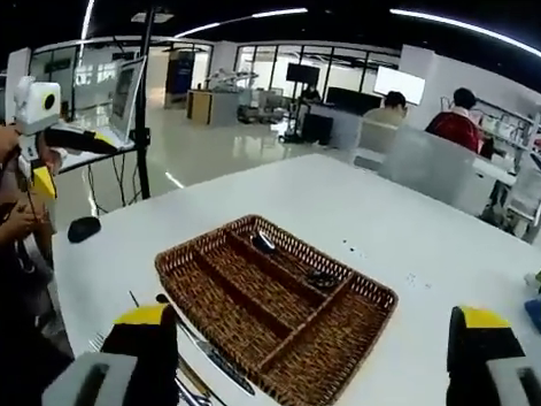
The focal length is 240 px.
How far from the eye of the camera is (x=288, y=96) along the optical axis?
6123 mm

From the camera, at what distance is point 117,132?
643mm

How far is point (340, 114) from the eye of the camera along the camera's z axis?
4.37 metres

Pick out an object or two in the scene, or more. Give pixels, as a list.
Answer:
- tray (273, 307)

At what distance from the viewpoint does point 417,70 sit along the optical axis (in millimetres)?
4229

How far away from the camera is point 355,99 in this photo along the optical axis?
4.95 metres

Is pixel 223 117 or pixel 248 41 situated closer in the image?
pixel 223 117

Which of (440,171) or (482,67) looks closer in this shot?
(440,171)

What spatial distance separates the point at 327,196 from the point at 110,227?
2.146 ft

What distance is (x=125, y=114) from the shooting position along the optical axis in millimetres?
587

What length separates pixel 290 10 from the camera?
371.8cm

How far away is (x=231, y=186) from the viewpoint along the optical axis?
769 millimetres

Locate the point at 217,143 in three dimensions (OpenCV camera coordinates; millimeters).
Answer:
(-970, -1062, 4216)

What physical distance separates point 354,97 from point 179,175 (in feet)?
13.80

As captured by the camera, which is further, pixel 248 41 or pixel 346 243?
pixel 248 41

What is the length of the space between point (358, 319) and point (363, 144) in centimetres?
202.3

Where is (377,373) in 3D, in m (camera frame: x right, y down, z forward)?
(0.145, 0.253, 0.266)

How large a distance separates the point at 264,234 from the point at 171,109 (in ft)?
25.25
